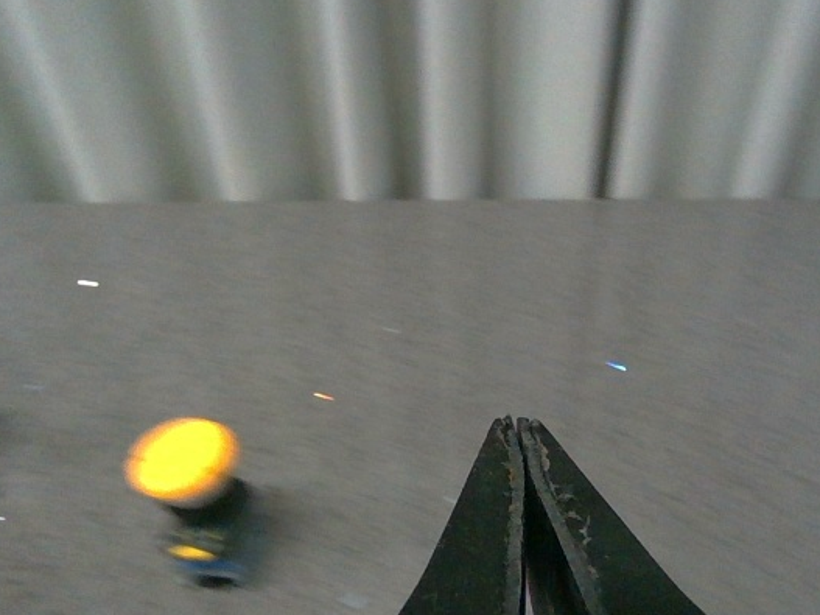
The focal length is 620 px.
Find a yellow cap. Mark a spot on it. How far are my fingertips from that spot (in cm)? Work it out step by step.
Where the fingertips would meet: pixel (492, 437), depth ≈ 10.0 cm
Yellow cap: pixel (182, 461), depth ≈ 25.0 cm
Ahead = object depth - fingertip depth = 25.0 - 10.0 = 15.0 cm
Right of the fingertips ≈ -11.4 cm
Down from the fingertips ≈ 4.4 cm
Total distance = √(ahead² + right² + down²) = √(15.0² + (-11.4)² + 4.4²) = 19.3 cm
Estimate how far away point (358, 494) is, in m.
0.33
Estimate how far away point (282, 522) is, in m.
0.31
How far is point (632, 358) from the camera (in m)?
0.41
